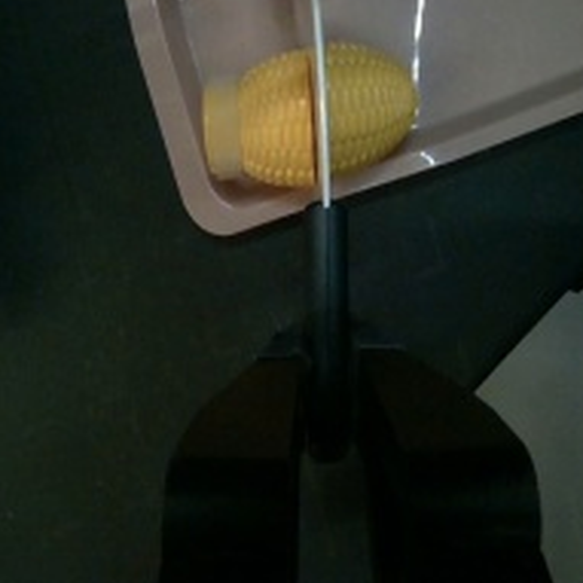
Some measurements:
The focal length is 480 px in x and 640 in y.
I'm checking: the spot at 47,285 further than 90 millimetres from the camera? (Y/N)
Y
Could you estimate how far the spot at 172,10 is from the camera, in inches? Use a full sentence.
From the viewpoint of this photo, the spot at 172,10 is 6.4 inches away.
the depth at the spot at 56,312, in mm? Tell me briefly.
The spot at 56,312 is at a depth of 187 millimetres.
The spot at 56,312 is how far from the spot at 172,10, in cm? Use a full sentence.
Between the spot at 172,10 and the spot at 56,312, the distance is 9.8 centimetres.
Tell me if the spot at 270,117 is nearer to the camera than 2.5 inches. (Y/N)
N
